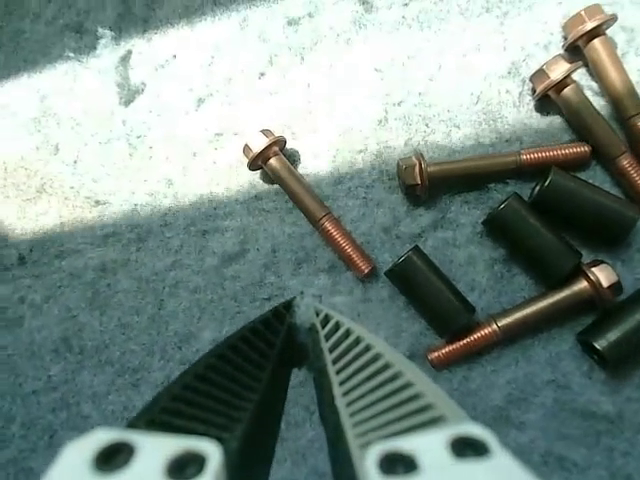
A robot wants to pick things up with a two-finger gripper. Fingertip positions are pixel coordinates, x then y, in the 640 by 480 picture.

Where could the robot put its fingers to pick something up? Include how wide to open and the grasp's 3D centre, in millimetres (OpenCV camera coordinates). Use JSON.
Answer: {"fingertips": [[284, 235], [339, 179]], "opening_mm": 34, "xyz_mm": [-4, -14, 195]}

